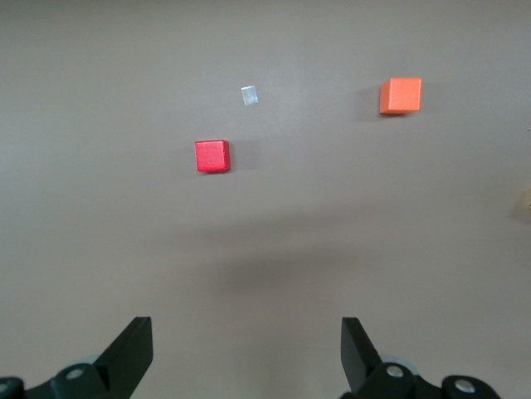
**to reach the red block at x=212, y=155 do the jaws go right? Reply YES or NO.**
NO.

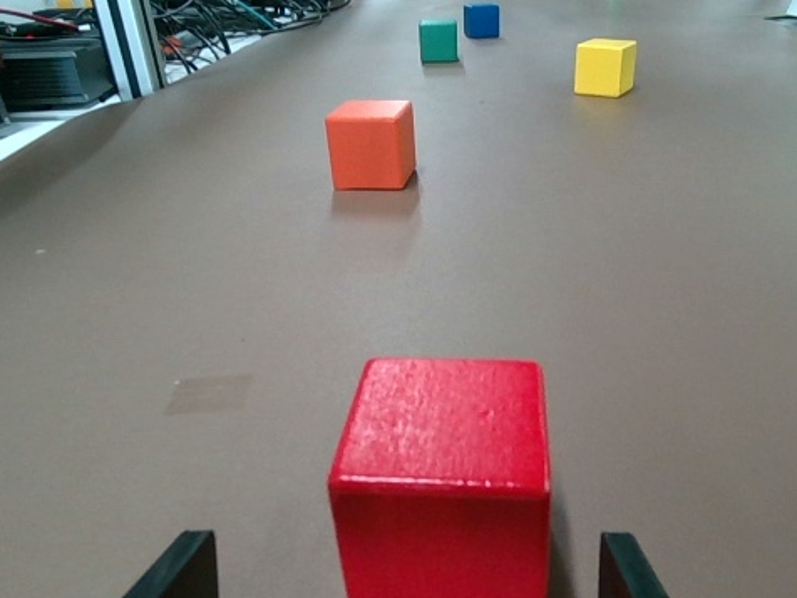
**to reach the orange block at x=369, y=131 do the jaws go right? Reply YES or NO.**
NO.

